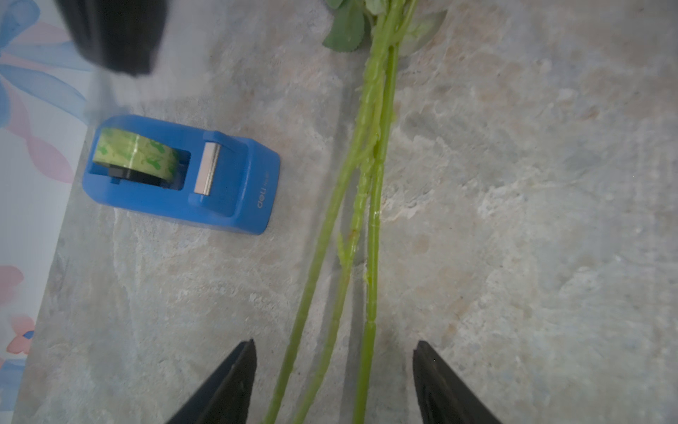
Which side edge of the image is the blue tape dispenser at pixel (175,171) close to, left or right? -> left
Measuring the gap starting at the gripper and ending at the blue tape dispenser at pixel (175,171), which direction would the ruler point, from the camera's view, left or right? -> left
